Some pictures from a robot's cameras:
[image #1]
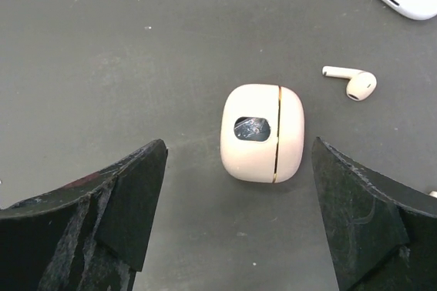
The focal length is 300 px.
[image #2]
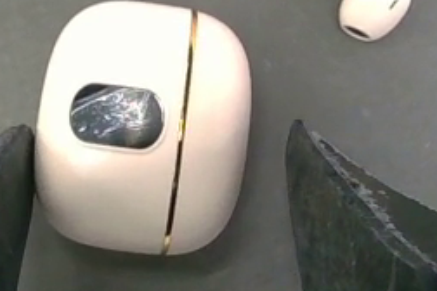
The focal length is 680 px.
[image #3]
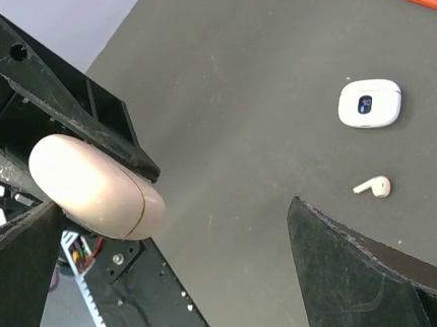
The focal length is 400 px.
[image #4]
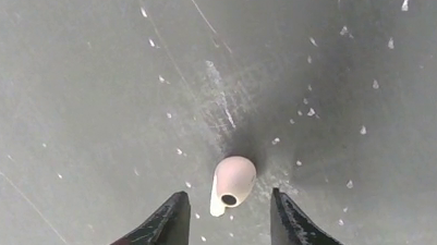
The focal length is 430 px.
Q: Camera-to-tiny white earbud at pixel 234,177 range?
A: 6.1 inches
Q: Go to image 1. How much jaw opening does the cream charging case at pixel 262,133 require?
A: 1.7 inches
